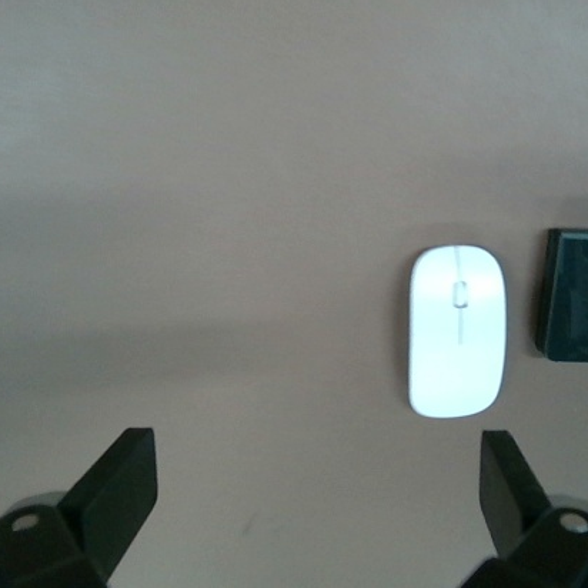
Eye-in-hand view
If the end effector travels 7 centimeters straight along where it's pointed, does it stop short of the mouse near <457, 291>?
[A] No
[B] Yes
B
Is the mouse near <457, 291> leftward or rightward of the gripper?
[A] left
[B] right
B
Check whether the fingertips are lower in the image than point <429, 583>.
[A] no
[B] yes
A
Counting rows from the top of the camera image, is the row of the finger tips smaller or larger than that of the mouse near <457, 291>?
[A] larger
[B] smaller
A
